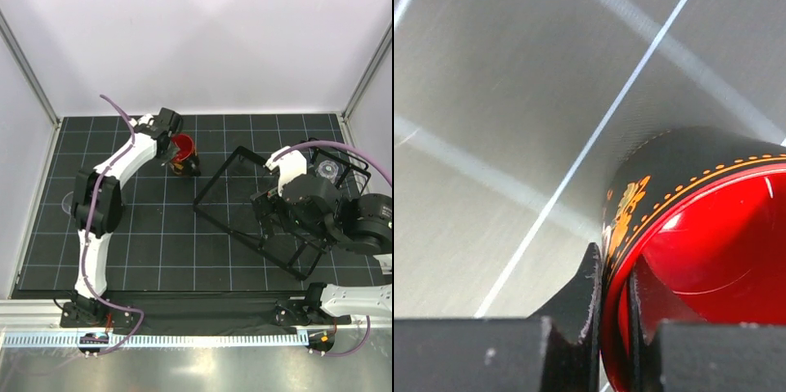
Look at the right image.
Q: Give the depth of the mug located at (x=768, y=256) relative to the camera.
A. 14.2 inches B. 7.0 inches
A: B
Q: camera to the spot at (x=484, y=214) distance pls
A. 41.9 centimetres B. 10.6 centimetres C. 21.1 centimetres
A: C
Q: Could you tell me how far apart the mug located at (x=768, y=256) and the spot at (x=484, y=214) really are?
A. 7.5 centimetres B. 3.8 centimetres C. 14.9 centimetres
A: C
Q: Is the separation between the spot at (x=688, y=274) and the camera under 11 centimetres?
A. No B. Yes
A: A
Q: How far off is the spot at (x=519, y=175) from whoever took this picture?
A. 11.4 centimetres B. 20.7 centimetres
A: B
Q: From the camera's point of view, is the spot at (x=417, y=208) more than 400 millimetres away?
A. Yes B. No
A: B
